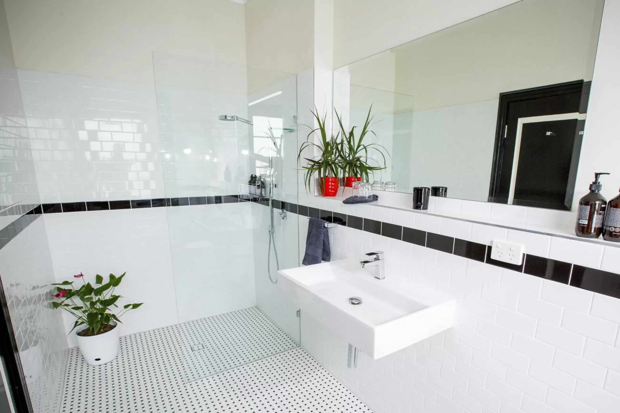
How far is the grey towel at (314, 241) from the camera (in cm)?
241.4
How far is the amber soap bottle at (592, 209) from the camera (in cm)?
113.5
